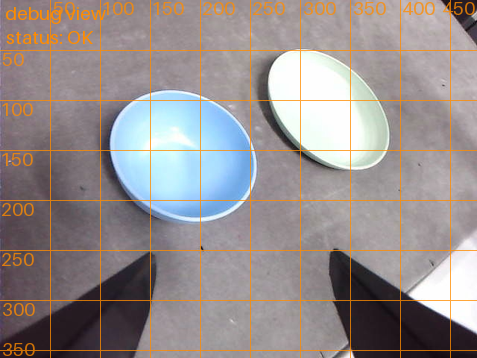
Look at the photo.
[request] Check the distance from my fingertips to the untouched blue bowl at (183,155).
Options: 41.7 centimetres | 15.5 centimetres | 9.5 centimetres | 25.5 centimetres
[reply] 25.5 centimetres
